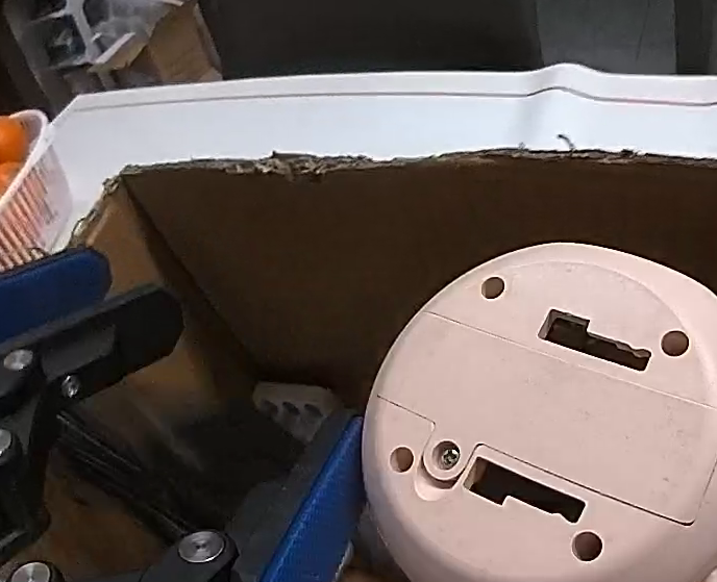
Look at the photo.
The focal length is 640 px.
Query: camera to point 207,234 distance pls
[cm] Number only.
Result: 24.4
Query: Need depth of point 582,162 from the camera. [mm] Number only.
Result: 156
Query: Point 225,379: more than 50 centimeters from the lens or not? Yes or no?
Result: No.
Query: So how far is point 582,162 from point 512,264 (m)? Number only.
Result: 0.066
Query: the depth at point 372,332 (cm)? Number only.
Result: 25.5
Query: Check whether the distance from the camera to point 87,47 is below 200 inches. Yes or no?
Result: Yes.
